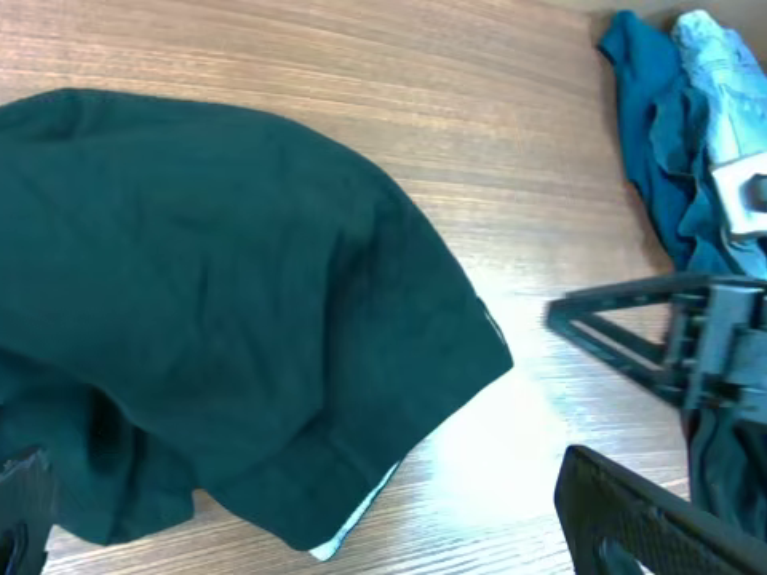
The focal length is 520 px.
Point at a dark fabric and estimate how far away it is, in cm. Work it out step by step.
Pixel: (663, 109)
Edges: (622, 154), (705, 137)
Size in pixels = √((705 - 622)² + (154 - 137)²) = 85 px
True size ≈ 8.4 cm
Depth = focal length × true size / size in pixels = 520 × 8.4 / 85 = 51.4 cm
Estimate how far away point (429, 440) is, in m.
0.369
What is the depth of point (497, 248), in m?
0.444
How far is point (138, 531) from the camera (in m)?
0.266
